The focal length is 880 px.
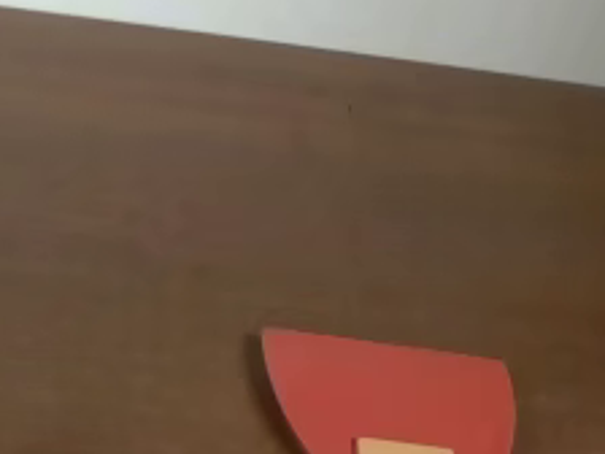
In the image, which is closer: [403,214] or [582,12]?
[403,214]

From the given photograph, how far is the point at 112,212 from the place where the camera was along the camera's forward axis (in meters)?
0.42

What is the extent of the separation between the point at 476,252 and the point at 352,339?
0.10m

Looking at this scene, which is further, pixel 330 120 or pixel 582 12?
pixel 582 12

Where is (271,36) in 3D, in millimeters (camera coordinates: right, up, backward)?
(-23, 137, -624)

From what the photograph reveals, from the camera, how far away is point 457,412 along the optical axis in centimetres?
34.2

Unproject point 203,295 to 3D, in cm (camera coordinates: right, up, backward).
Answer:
(-4.4, -3.0, -38.9)

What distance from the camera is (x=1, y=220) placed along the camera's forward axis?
40.2 cm

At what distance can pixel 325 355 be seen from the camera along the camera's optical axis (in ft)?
1.16

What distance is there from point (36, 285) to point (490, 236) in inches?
9.28

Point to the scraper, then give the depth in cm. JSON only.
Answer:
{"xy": [398, 422], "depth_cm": 33.1}

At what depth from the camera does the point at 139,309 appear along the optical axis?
1.220 ft

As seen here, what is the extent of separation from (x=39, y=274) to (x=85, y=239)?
3.3 centimetres

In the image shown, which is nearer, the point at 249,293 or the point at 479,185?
the point at 249,293

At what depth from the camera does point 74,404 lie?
1.063ft

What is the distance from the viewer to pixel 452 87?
2.036 feet

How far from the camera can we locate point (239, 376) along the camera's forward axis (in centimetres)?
35.4

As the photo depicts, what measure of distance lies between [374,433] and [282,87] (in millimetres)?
297
